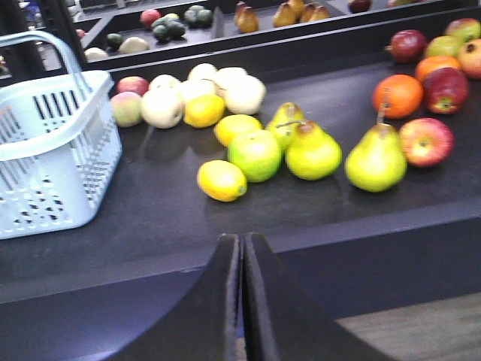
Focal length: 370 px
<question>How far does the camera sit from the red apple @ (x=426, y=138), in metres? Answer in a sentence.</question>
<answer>The distance between the lens and the red apple @ (x=426, y=138) is 0.508 metres.</answer>
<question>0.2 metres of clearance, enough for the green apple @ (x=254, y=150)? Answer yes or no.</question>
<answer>Yes</answer>
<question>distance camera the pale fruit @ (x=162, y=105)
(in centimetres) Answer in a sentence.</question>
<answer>The distance between the lens and the pale fruit @ (x=162, y=105) is 74.6 centimetres.</answer>
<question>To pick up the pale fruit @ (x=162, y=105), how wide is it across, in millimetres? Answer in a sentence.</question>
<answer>The estimated width of the pale fruit @ (x=162, y=105) is 83 millimetres.</answer>
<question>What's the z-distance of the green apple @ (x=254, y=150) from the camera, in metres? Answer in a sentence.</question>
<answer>Looking through the camera, the green apple @ (x=254, y=150) is about 0.535 metres away.</answer>
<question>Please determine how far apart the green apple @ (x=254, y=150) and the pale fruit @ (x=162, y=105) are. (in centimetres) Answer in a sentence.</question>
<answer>Measured in 3D, the distance from the green apple @ (x=254, y=150) to the pale fruit @ (x=162, y=105) is 29.2 centimetres.</answer>
